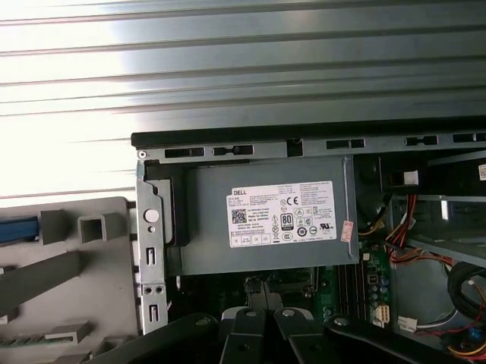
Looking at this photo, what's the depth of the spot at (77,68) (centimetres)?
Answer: 37
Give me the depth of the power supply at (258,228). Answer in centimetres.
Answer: 21
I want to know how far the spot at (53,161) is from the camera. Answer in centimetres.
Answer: 37
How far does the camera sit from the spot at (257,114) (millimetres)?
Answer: 374
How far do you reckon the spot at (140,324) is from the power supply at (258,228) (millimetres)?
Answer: 248
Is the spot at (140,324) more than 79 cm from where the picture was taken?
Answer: No.
